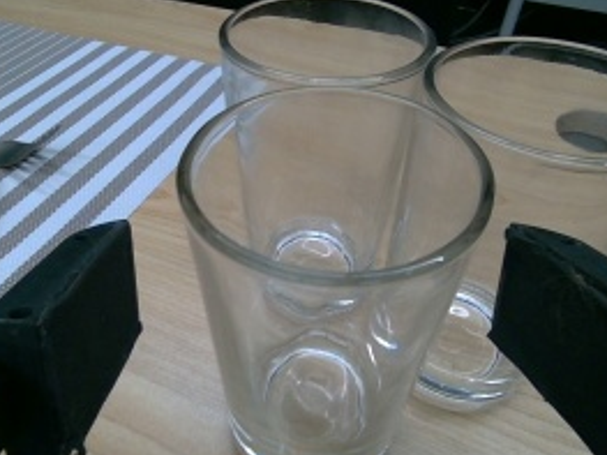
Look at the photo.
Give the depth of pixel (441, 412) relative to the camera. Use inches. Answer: It's about 7.1in away.
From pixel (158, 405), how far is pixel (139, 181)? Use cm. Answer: roughly 13.3cm
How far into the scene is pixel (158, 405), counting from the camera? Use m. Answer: Maybe 0.177m.
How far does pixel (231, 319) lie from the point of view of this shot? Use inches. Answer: I'd say 3.9in.
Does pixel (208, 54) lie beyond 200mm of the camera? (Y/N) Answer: Y
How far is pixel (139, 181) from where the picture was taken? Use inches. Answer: Roughly 10.6in from the viewpoint.
